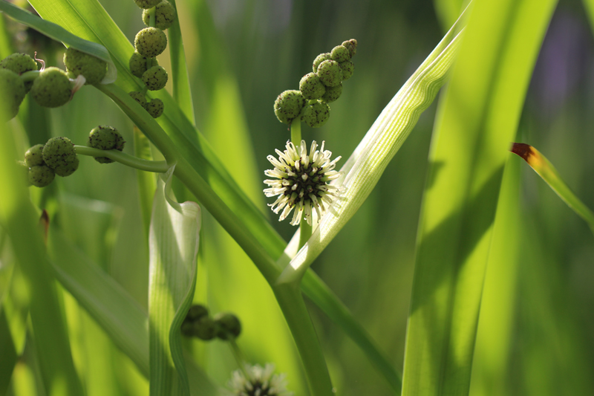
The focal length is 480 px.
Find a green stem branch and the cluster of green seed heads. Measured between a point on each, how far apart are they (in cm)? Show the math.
Green stem branch: pixel (243, 238), depth ≈ 13.0 cm
Cluster of green seed heads: pixel (66, 155), depth ≈ 11.4 cm
Gap in the image plane ≈ 4.5 cm
Depth gap = 13.0 - 11.4 = 1.6 cm
Straight-line distance = √(gap in the image plane² + depth gap²) = √(4.5² + 1.6²) = 4.8 cm
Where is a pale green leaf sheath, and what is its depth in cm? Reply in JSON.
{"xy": [376, 152], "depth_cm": 13.0}
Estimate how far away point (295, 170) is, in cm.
13.8
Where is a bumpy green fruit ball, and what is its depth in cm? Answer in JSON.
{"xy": [85, 66], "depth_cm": 11.0}
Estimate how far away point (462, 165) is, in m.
0.119
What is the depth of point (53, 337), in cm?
11.2
